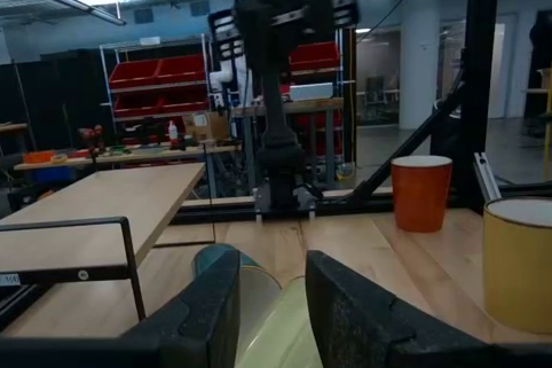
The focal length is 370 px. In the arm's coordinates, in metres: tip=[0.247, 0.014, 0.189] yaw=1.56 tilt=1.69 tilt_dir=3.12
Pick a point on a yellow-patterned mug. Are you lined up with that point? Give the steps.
Yellow-patterned mug: at (544, 247)
Going straight down, the gripper lands: below the image
Error right in the image ≈ 0.257 m
Error up in the image ≈ 0.216 m
Image right, in the arm's axes = (cos(yaw), sin(yaw)) = (cos(1.56), sin(1.56)) = (0.011, 1.000)
Image up, in the arm's axes = (-sin(yaw), cos(yaw)) = (-1.000, 0.011)
Move = error right × image right + error up × image up = 0.257 × (0.011, 1.000) + 0.216 × (-1.000, 0.011) = (-0.213, 0.259) m
Goal = tip + move = (0.247, 0.014) + (-0.213, 0.259) = (0.034, 0.273) m
Length of the move = √((-0.213)² + 0.259²) = 0.335 m
Lined up (within 0.02 m)? 0.335 ≥ 0.02, so no
